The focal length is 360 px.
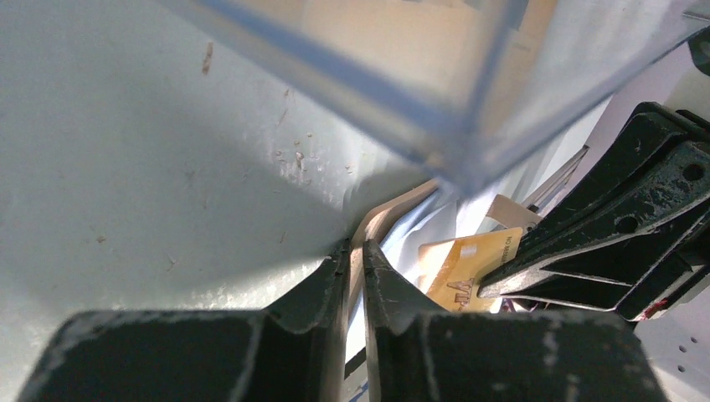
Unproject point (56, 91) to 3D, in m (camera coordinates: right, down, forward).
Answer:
(-0.046, -0.017, 0.055)

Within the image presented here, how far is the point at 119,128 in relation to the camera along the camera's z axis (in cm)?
6.4

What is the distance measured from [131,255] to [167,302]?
21 mm

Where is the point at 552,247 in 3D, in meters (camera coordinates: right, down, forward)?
(0.101, 0.024, 0.185)

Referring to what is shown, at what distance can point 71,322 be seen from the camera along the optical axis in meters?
0.034

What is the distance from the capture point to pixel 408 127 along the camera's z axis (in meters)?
0.139

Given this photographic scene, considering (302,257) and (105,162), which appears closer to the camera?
(105,162)

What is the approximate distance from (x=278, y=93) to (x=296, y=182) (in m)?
0.030

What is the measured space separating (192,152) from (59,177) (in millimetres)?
23

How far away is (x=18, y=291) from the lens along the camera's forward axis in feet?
0.217

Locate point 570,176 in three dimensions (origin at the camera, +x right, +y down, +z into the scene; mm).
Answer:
(369, -44, 620)

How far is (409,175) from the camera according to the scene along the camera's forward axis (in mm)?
160

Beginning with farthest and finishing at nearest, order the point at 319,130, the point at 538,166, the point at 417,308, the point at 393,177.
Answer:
the point at 538,166
the point at 393,177
the point at 319,130
the point at 417,308

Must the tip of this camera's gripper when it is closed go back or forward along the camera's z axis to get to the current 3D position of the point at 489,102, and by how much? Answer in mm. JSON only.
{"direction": "forward", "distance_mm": 36}

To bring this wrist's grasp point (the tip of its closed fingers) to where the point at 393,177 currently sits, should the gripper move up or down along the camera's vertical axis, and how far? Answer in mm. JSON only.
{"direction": "up", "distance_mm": 29}

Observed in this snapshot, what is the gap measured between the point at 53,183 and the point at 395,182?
0.116 meters

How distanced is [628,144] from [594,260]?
0.207ft

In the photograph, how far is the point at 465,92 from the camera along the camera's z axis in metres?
0.159

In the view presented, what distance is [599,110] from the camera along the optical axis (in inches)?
19.01

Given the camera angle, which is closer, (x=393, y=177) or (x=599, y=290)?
(x=393, y=177)

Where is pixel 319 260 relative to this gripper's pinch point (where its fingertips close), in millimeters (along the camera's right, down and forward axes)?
(-14, 5, -6)

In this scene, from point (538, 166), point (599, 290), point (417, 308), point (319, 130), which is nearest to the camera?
point (417, 308)

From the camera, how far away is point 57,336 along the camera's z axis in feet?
0.109

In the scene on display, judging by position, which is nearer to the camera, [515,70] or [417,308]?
[417,308]

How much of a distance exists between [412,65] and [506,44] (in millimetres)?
73

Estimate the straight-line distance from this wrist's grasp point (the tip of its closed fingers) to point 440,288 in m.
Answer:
0.081

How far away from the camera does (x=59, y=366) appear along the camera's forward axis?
1.23 inches
